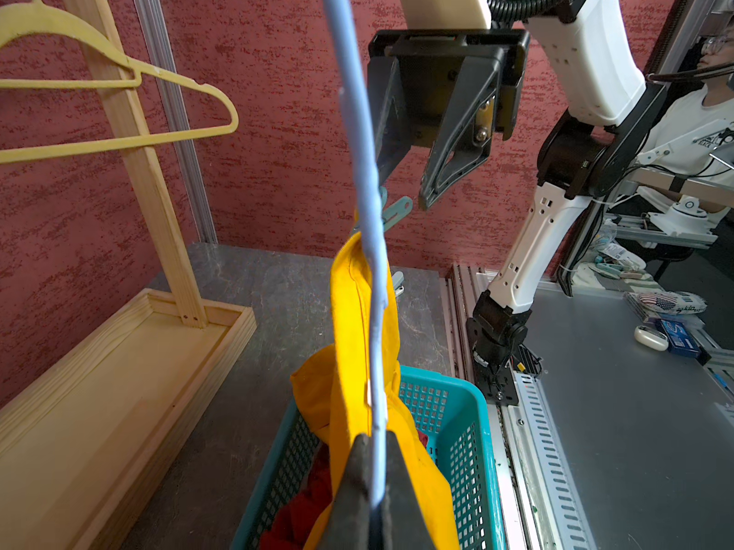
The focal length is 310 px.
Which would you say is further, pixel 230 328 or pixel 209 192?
pixel 209 192

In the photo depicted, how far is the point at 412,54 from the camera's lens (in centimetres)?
19.7

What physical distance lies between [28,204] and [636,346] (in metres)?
1.166

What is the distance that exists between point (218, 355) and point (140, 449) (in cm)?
15.2

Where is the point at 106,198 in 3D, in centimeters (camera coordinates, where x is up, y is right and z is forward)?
(14.0, -50.5, 61.3)

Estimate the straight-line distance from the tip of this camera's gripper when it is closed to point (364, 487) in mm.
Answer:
24

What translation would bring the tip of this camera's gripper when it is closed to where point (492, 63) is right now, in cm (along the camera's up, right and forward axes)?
(16.3, 6.9, 7.9)

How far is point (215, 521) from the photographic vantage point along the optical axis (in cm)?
39.7

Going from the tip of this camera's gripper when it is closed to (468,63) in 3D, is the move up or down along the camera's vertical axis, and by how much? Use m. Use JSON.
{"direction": "up", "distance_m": 0.167}

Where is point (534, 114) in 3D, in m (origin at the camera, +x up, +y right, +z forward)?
(0.325, 0.363, 0.657)

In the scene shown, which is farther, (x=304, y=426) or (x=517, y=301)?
(x=517, y=301)

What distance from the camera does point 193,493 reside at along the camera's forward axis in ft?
1.378

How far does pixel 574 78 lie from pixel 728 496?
61.2cm

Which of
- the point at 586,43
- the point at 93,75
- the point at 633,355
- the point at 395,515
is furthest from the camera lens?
the point at 633,355

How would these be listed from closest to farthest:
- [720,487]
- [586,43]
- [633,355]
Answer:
1. [586,43]
2. [720,487]
3. [633,355]

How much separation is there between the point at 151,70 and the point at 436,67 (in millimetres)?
412

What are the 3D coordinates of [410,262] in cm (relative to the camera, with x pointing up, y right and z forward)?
(3.5, 12.8, 90.2)

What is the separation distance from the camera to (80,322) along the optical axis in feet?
1.947

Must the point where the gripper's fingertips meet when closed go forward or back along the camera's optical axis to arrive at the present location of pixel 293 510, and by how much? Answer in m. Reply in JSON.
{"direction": "forward", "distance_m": 0.216}

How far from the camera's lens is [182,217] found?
2.769ft

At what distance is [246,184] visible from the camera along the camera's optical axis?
84.4 cm

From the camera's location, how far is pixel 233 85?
713mm

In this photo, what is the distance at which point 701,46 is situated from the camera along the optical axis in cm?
54.2

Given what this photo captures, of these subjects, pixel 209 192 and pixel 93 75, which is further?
pixel 209 192

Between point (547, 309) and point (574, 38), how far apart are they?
623 mm

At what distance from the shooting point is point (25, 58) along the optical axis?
0.461m

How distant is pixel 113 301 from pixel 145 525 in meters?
0.436
